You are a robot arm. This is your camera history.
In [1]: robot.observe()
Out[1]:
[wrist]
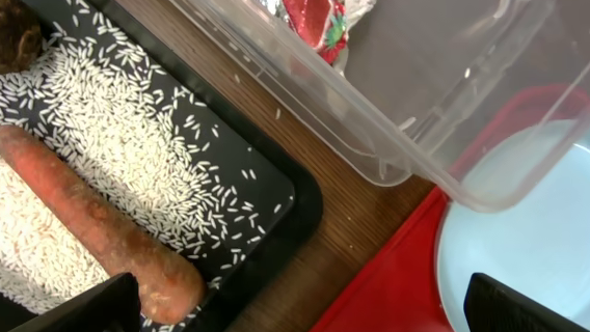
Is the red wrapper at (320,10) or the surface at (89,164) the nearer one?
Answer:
red wrapper at (320,10)
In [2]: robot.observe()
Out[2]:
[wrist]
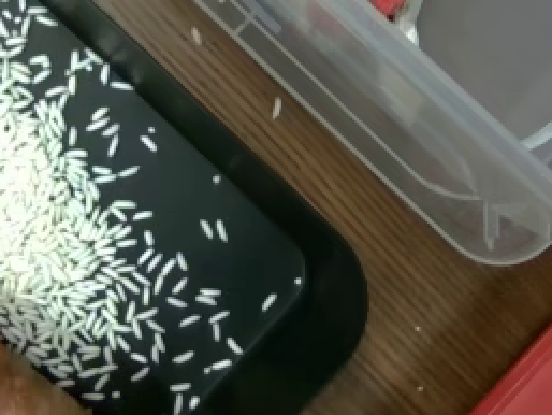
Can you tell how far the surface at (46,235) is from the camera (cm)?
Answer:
21.5
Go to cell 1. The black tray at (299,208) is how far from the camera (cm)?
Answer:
22.4
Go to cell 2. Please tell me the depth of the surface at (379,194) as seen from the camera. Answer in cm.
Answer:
22.9
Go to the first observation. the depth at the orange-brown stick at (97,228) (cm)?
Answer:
18.6
